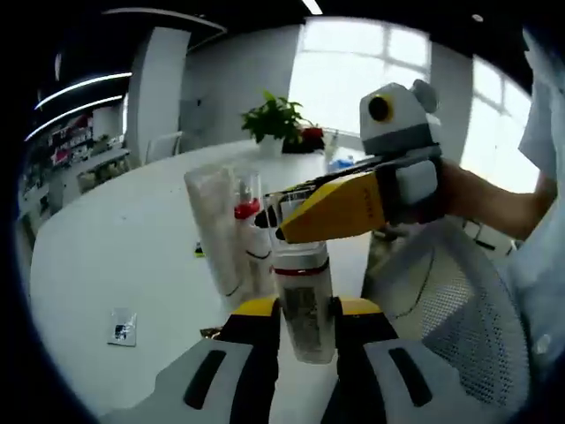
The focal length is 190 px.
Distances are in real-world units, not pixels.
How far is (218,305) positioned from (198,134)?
3.190m

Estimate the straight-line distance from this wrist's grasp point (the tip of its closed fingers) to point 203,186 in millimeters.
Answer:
109

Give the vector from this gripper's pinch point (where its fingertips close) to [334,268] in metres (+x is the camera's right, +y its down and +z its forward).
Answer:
(0.060, 0.037, 0.190)

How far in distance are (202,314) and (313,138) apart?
140.8 cm

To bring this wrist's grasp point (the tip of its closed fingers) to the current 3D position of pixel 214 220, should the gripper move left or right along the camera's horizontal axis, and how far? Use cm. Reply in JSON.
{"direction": "left", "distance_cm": 7.6}

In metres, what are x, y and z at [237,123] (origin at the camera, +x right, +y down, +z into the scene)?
(-0.927, -1.364, 2.347)

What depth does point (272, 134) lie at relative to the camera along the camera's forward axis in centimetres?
88.3

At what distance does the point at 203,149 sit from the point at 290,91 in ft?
5.105

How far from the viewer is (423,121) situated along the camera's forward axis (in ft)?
0.357

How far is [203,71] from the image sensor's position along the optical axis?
202.5cm

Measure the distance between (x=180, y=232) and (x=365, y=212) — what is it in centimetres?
38.8

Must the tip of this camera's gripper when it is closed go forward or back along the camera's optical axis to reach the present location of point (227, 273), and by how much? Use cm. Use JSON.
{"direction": "forward", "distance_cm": 6.6}

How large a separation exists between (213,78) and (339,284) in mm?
3227

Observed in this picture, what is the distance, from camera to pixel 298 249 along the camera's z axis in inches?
3.46

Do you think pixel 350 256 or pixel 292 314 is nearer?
pixel 292 314

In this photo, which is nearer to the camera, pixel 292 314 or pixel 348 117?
pixel 292 314

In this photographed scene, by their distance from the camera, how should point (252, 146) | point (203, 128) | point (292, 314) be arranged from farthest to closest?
point (203, 128)
point (252, 146)
point (292, 314)

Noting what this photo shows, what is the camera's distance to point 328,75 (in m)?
1.801

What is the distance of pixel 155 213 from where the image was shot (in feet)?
1.268

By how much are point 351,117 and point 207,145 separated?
222.1 cm

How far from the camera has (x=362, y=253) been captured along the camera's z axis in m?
0.358

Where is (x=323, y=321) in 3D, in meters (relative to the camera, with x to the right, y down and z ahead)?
(0.013, 0.058, 0.093)

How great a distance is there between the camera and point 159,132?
1.822m

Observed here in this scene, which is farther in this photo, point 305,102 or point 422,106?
point 305,102

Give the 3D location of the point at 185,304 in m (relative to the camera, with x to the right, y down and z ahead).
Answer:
(-0.164, 0.123, 0.208)

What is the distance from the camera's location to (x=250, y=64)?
1.896 m

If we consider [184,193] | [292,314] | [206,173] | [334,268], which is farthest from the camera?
[184,193]
